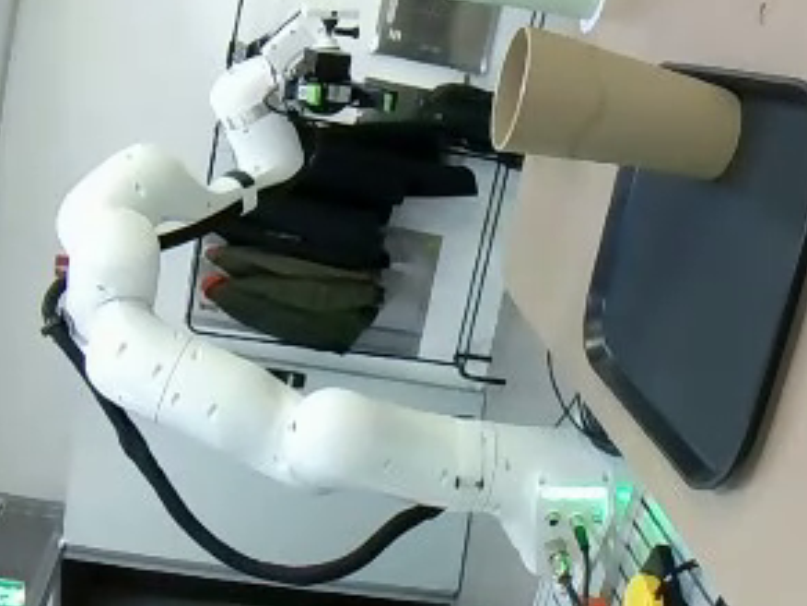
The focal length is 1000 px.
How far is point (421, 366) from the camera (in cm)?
457.6
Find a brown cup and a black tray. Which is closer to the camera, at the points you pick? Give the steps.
Brown cup: pixel (576, 101), depth ≈ 62.0 cm
Black tray: pixel (703, 261), depth ≈ 69.7 cm
Comparison: 62.0 < 69.7
Closer: brown cup
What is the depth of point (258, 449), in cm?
108.2
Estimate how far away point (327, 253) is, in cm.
404.7
